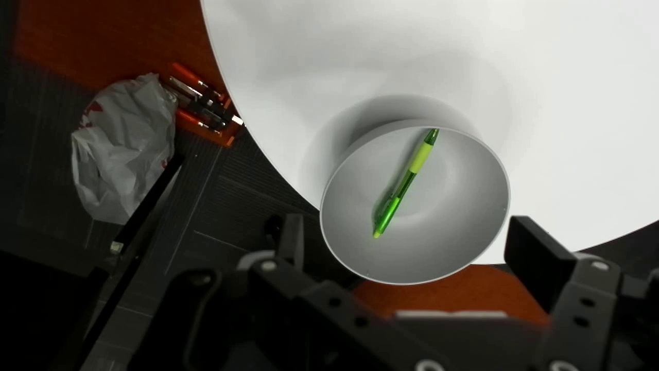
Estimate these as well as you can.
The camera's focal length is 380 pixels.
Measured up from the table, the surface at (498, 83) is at 0.0 centimetres.
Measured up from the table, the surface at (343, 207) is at 2.8 centimetres.
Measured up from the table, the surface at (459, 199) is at 2.5 centimetres.
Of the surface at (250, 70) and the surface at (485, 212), the surface at (485, 212) is higher.
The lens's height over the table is 34.2 centimetres.
